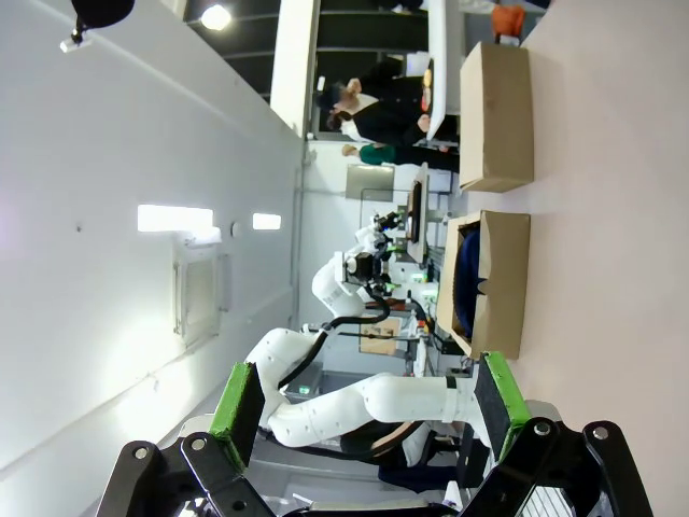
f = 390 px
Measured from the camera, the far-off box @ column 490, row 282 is 0.6 meters away.
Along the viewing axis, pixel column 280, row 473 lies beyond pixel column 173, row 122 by 1.3 meters.
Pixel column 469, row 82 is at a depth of 0.6 meters.
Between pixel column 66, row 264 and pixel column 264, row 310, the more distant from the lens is pixel column 264, row 310.
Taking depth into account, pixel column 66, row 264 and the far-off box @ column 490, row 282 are 1.8 meters apart.
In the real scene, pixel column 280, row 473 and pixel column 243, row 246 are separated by 2.4 meters, point to point.
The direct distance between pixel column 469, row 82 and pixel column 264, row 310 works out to 4.0 meters.
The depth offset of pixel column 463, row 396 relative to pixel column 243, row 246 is -2.9 meters.
